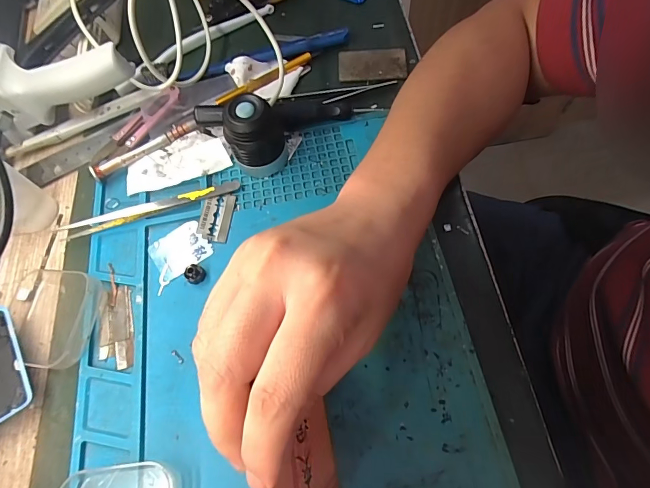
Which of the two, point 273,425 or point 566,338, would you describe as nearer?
point 273,425

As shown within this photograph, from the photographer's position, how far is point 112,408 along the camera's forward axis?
240 mm

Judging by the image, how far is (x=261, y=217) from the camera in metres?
0.291

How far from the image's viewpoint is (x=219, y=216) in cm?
29.2

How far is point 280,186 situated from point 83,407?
0.639 feet

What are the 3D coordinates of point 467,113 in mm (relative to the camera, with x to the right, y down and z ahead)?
(92, -84, 247)

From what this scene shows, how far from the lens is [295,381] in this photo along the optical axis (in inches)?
5.31

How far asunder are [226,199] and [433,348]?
0.183 metres

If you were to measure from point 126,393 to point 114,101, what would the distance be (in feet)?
0.805

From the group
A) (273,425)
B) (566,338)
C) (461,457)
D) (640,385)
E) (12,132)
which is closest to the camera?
(273,425)

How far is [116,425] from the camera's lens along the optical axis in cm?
23.5

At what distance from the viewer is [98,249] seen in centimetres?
28.8

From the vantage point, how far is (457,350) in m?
0.240

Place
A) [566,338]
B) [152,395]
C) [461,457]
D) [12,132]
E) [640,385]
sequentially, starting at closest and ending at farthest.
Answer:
[461,457] → [152,395] → [640,385] → [12,132] → [566,338]

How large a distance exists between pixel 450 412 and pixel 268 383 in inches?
5.51

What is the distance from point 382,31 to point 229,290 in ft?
1.027

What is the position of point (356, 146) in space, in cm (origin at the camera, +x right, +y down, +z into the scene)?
(2.6, -7.9, 31.2)

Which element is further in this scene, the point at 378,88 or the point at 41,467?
the point at 378,88

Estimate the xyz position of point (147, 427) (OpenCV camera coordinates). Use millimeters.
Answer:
(-107, 111, 236)

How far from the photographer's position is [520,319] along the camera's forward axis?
18.24 inches

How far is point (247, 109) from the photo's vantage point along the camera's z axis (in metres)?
0.264

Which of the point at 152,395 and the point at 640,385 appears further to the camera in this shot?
the point at 640,385

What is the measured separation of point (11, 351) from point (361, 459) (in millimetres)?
226
